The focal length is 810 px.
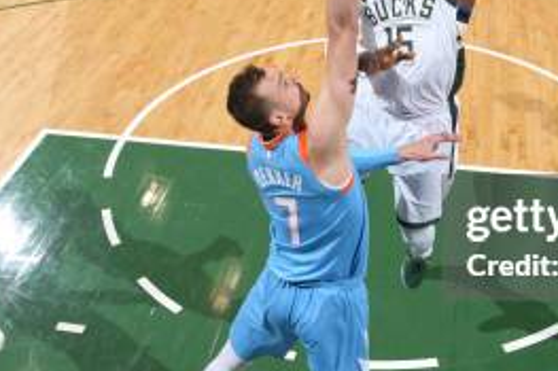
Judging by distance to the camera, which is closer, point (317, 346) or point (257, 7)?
point (317, 346)

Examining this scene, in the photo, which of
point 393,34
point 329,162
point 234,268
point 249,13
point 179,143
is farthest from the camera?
point 249,13

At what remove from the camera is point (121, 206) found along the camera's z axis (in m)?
4.65

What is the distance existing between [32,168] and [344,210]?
2.88m

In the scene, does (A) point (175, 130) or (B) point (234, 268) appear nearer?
(B) point (234, 268)

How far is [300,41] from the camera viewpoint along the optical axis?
6102 millimetres

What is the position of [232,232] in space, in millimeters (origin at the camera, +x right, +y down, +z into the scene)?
(-245, 242, 4413)

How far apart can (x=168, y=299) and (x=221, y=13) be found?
3.23m

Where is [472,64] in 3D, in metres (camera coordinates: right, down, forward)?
(1.41, -0.88, 5.78)

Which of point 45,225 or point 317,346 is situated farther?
point 45,225

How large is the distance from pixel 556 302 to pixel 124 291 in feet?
6.91

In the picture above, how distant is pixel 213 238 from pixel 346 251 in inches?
69.5

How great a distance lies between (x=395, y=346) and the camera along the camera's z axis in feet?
12.2

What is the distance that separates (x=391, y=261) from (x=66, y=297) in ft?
5.29

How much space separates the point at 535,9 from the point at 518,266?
3.11 meters

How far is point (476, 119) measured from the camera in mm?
5202

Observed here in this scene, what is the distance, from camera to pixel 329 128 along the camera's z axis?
2.38 meters

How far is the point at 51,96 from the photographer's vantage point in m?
5.65

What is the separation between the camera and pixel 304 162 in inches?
98.6

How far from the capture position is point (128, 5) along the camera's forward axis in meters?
6.83

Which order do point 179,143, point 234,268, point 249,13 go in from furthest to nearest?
point 249,13 → point 179,143 → point 234,268

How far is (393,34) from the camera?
3355 mm

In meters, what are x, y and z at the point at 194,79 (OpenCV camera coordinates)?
(-0.60, -0.76, 5.77)
